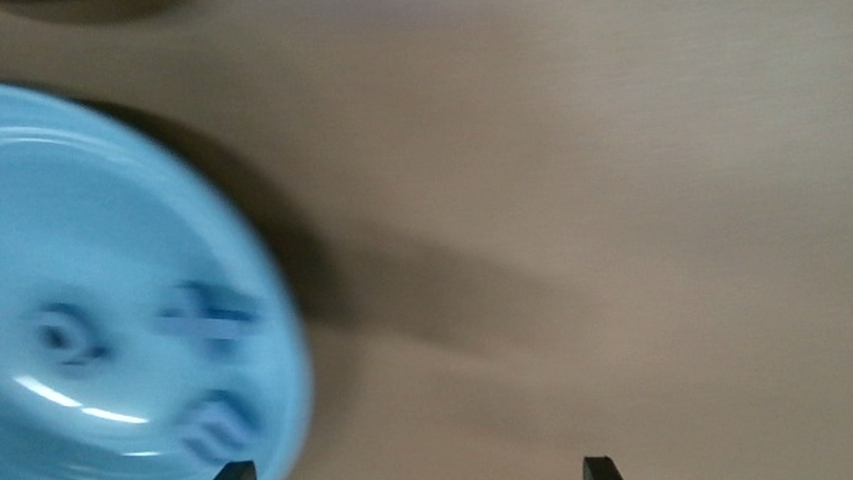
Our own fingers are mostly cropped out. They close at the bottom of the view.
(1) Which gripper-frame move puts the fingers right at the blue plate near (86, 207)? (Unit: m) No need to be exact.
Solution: 0.13 m to the left, 0.08 m up and 0.05 m forward to reach the blue plate.
